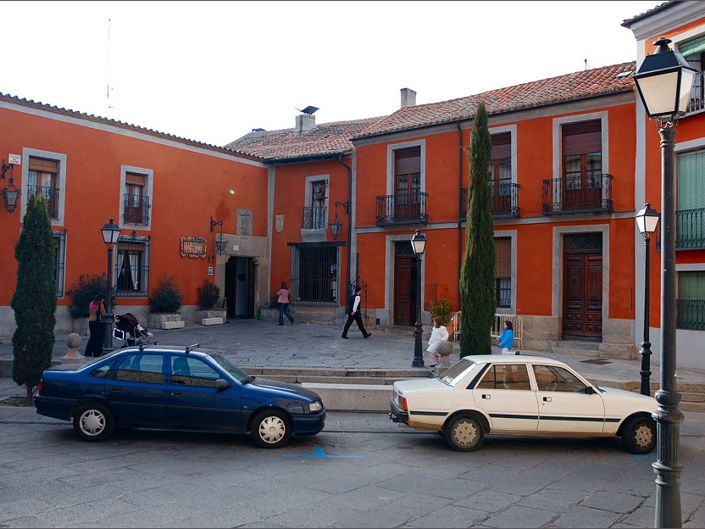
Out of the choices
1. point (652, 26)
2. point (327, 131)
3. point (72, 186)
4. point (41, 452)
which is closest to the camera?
point (41, 452)

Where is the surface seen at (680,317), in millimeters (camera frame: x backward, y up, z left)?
(-15092, -1331, -8233)

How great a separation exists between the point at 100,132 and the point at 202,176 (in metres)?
4.19

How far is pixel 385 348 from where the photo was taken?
16725mm

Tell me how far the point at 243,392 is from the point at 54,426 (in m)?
3.51

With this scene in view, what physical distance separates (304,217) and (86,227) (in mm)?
8513

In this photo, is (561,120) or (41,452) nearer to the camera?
(41,452)

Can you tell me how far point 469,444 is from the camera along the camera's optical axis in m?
8.51

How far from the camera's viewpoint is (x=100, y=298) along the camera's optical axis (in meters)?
14.5

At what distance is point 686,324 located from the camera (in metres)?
15.0

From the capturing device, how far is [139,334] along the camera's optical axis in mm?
15901

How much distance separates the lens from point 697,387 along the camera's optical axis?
1249cm

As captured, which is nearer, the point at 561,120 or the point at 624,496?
the point at 624,496

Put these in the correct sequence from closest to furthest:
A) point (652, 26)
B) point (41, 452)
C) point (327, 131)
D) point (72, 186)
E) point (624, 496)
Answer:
point (624, 496) < point (41, 452) < point (652, 26) < point (72, 186) < point (327, 131)

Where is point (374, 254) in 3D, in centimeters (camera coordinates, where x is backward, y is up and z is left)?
(-2208, 36, -83)

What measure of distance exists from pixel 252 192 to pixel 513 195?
438 inches

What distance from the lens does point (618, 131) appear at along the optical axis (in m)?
17.0

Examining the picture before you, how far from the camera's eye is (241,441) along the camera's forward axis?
29.1ft

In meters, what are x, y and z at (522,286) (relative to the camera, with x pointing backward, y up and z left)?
(-18.50, -0.69, -5.24)

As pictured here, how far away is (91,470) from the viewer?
709 centimetres

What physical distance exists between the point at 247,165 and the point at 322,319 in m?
7.19

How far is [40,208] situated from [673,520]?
1073 centimetres

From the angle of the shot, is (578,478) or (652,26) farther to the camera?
(652,26)
